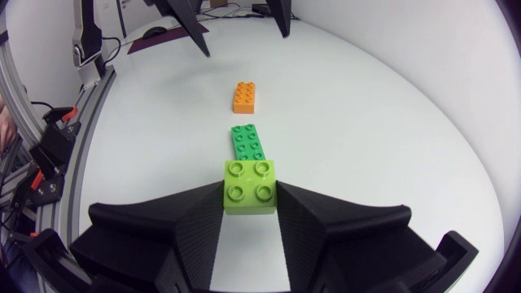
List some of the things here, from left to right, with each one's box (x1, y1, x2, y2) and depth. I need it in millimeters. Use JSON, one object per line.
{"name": "dark red mouse pad", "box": [127, 24, 208, 55], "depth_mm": 674}
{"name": "black computer mouse", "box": [142, 26, 168, 40], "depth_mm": 666}
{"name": "green toy block", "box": [224, 160, 277, 215], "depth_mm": 115}
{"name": "green toy block", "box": [231, 124, 265, 160], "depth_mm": 228}
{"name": "orange toy block", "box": [233, 82, 255, 114], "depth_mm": 288}

